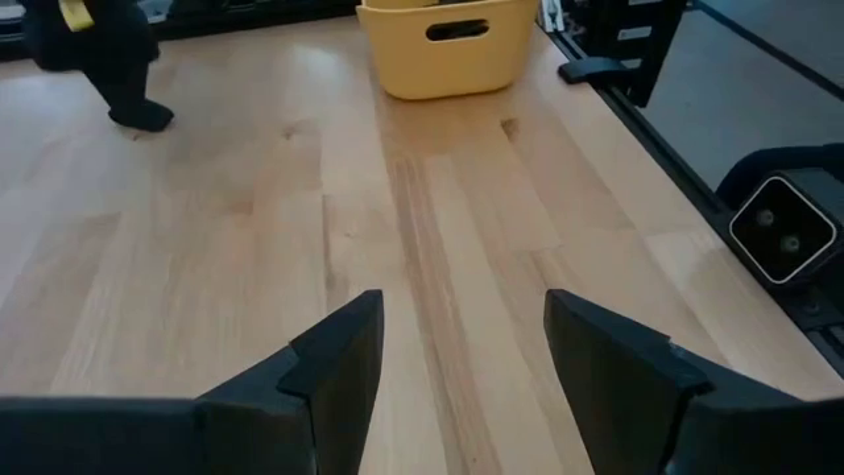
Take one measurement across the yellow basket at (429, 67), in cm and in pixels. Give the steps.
Actual size ≈ 12.1 cm
Edges: (372, 49), (526, 49)
Size in the image = 526 − 372 = 154 px
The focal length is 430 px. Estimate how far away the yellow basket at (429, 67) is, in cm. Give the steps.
Depth = focal length × actual size / size in the image = 430 × 12.1 / 154 = 33.8 cm
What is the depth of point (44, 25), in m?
0.232
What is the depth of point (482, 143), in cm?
32.1
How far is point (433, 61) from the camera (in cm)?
32.8
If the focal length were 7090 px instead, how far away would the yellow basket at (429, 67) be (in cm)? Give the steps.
Depth = focal length × actual size / size in the image = 7090 × 12.1 / 154 = 557.1 cm
